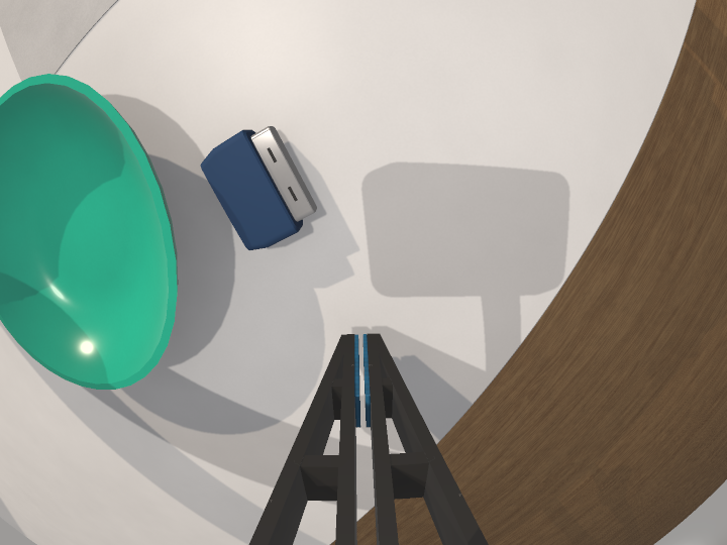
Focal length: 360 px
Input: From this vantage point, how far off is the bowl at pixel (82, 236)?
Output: In camera coordinates, the bowl at pixel (82, 236) has a depth of 4.5 in.
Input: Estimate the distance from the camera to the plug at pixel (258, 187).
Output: The plug at pixel (258, 187) is at a depth of 3.9 in.
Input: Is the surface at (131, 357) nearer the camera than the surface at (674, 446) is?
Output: yes
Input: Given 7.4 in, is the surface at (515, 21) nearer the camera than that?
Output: yes
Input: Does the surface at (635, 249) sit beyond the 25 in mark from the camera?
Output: yes
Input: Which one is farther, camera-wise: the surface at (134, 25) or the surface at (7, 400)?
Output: Of the surface at (134, 25) and the surface at (7, 400), the one farther from the camera is the surface at (7, 400).
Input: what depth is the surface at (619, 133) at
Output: The distance from the camera to the surface at (619, 133) comes out to 4.1 in.
